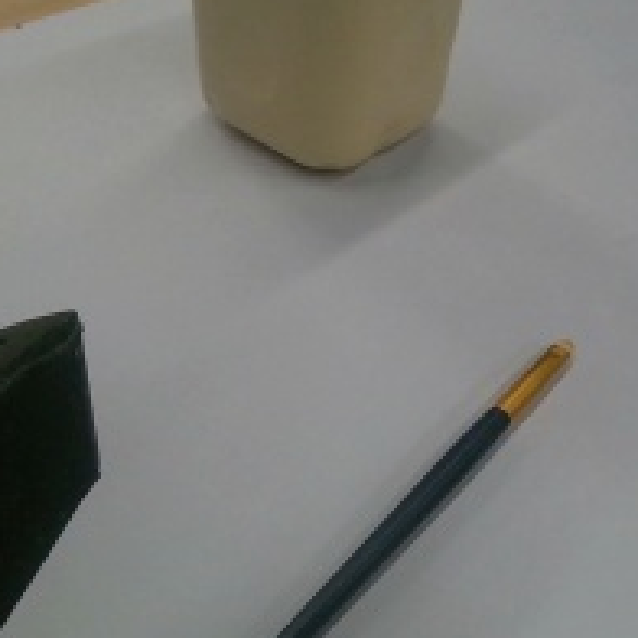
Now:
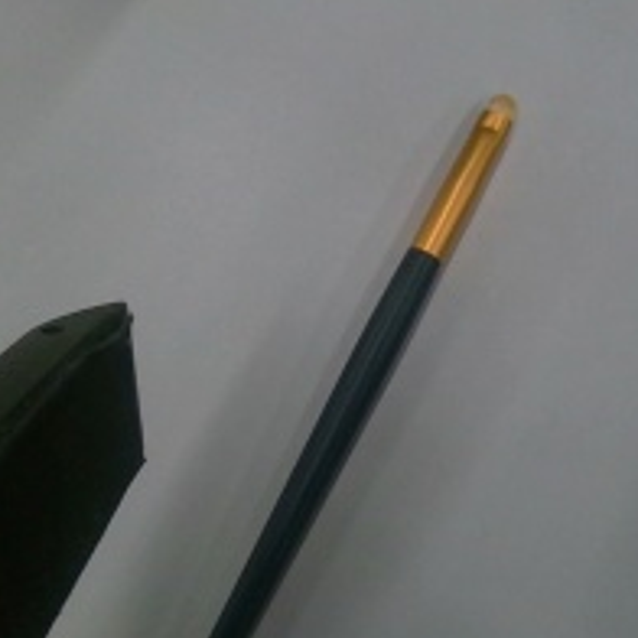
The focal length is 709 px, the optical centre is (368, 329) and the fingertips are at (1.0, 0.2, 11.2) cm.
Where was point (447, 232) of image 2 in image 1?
[519, 403]
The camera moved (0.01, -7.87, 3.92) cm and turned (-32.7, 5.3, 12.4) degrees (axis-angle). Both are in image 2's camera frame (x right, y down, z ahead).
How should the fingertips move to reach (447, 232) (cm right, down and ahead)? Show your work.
In image 1: (519, 403)
Lens distortion: small
With the camera's turn undone = (519, 403) rotated by (32.7, -5.3, -12.4) degrees = (430, -56)
Disparity in y = -56 - 232 = -288 px
Pixels from centre = -56 - 329 = -385 px
Depth = (focal length × move down - pixels from centre × move ahead) / disparity = (709 × (-7.87) - (-385) × 3.92) / (-288) = (-5579.83 - (-1509.2)) / (-288) = -4070.63 / (-288) = 14.1 cm
Right of the camera = (x - centre x) × depth / focal length = (447 - 368) × 14.1 / 709 = 1.6 cm
Down from the camera = (y - centre y) × depth / focal length = (232 - 329) × 14.1 / 709 = -1.9 cm
Offset = (right, down, depth) - fingertips = (1.6, -1.9, 14.1) - (1.0, 0.2, 11.2) = (0.6, -2.1, 2.9) cm
Between the fingers? no
